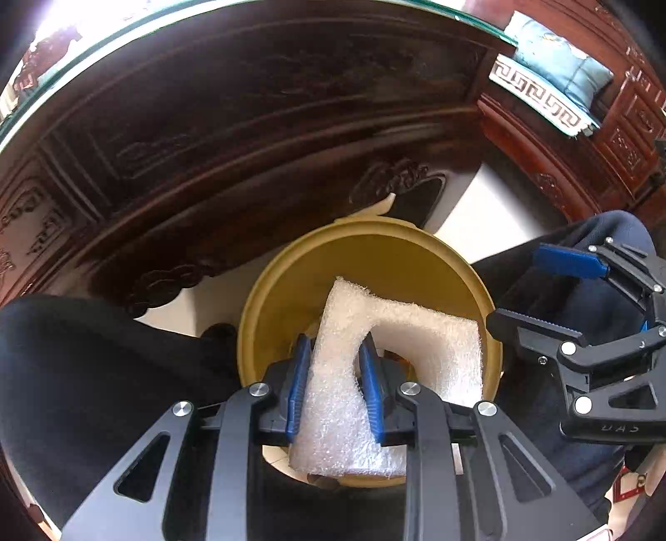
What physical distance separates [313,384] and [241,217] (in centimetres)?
18.2

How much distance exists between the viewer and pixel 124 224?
15.5cm

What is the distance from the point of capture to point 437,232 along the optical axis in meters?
0.553

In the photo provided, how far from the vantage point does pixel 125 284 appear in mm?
190

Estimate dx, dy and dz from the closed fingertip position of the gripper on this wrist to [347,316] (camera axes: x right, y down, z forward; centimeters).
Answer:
(0.6, -1.7, -1.5)

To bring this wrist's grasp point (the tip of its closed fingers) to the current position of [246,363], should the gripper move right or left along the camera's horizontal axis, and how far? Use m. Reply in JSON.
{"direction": "left", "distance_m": 0.081}

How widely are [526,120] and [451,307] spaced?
2.017 ft

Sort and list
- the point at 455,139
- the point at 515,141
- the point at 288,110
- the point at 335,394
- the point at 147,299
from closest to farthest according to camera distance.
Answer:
1. the point at 335,394
2. the point at 288,110
3. the point at 147,299
4. the point at 455,139
5. the point at 515,141

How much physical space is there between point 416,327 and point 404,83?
0.776ft

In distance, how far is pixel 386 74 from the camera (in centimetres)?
17.8

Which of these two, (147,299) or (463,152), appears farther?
(463,152)

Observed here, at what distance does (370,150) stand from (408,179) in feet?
0.291

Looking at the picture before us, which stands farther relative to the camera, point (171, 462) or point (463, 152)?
point (463, 152)

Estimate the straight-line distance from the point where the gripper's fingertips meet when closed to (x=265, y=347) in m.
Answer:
0.159

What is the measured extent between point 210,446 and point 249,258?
8.89 inches

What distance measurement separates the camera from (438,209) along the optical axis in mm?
440

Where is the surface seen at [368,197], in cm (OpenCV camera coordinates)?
(4.1, -9.8, 30.0)

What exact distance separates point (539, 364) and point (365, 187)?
0.255 metres

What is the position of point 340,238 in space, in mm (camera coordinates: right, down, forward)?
(7, -45, 290)

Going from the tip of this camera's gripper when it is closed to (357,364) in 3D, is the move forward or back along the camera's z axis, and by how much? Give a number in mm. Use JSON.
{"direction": "back", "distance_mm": 26}

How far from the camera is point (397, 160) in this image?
276mm

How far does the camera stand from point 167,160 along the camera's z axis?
5.85 inches

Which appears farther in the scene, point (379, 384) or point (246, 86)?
point (246, 86)

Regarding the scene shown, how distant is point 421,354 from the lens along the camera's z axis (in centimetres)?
11.9

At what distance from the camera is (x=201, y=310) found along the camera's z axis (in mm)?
496

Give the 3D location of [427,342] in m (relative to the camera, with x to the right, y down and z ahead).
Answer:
(0.046, 0.032, 0.118)

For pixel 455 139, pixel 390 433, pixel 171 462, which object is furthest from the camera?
pixel 455 139
